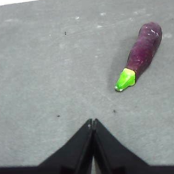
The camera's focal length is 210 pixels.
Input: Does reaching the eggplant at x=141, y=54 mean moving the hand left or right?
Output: Right
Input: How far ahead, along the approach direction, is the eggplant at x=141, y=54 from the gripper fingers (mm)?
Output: 194 millimeters
